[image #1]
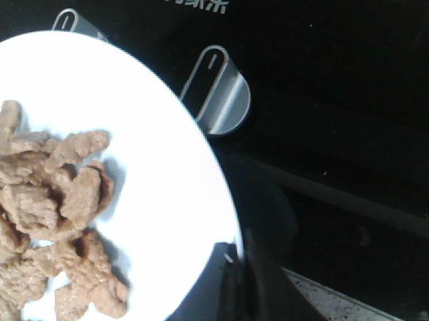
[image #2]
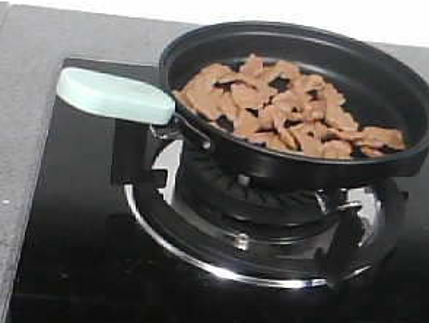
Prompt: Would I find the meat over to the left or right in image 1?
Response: left

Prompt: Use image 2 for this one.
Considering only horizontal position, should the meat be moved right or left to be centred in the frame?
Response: left

